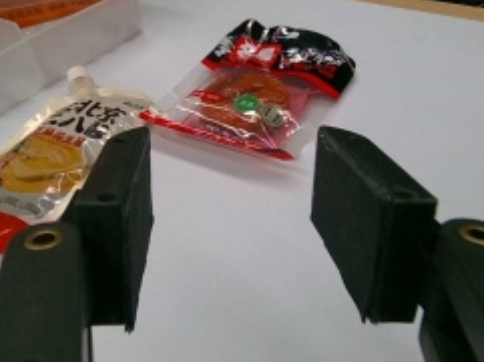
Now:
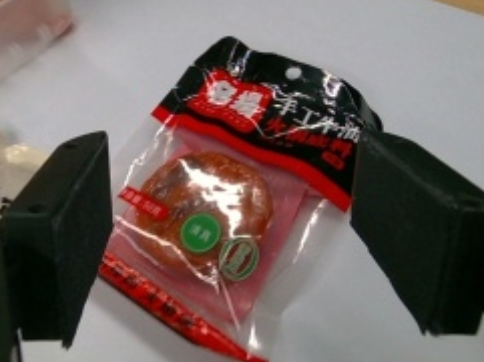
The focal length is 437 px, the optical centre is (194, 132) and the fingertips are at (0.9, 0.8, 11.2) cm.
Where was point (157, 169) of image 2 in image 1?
[212, 82]
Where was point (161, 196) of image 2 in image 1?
[218, 91]
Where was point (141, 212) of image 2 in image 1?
[206, 99]
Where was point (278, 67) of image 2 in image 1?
[283, 33]
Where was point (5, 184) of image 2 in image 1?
[103, 102]
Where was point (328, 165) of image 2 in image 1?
[323, 75]
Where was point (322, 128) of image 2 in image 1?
[316, 61]
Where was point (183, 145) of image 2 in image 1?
[226, 74]
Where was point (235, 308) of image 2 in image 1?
[273, 139]
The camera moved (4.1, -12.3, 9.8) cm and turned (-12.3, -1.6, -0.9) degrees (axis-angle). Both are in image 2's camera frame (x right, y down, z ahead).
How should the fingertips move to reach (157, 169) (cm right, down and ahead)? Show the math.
Match in image 1: (212, 82)
Lens distortion: small
Corrected for the turn = (212, 82) rotated by (12.3, 1.6, 0.9) degrees = (227, -17)
Parallax in y = -17 − 169 = -186 px
Pixels from centre = -17 − 132 = -149 px
Depth = (focal length × move down − pixels from centre × move ahead) / parallax = (437 × (-12.3) − (-149) × 9.8) / (-186) = (-5375.1 − (-1460.2)) / (-186) = -3914.9 / (-186) = 21.0 cm
Right of the camera = (x − centre x) × depth / focal length = (157 − 194) × 21.0 / 437 = -1.8 cm
Down from the camera = (y − centre y) × depth / focal length = (169 − 132) × 21.0 / 437 = 1.8 cm
From the fingertips = (right, down, depth) − fingertips = (-1.8, 1.8, 21.0) − (0.9, 0.8, 11.2) = (-2.7, 1.0, 9.8) cm
Between the fingers? no
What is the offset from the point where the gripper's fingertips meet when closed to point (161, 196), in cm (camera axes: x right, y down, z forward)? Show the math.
Match in image 1: (218, 91)
Lens distortion: small
Corrected for the turn = (218, 91) rotated by (12.3, 1.6, 0.9) degrees = (233, -7)
Parallax in y = -7 − 196 = -203 px
Pixels from centre = -7 − 132 = -139 px
Depth = (focal length × move down − pixels from centre × move ahead) / parallax = (437 × (-12.3) − (-139) × 9.8) / (-203) = (-5375.1 − (-1362.2)) / (-203) = -4012.9 / (-203) = 19.8 cm
Right of the camera = (x − centre x) × depth / focal length = (161 − 194) × 19.8 / 437 = -1.5 cm
Down from the camera = (y − centre y) × depth / focal length = (196 − 132) × 19.8 / 437 = 2.9 cm
From the fingertips = (right, down, depth) − fingertips = (-1.5, 2.9, 19.8) − (0.9, 0.8, 11.2) = (-2.4, 2.1, 8.6) cm
Between the fingers? no
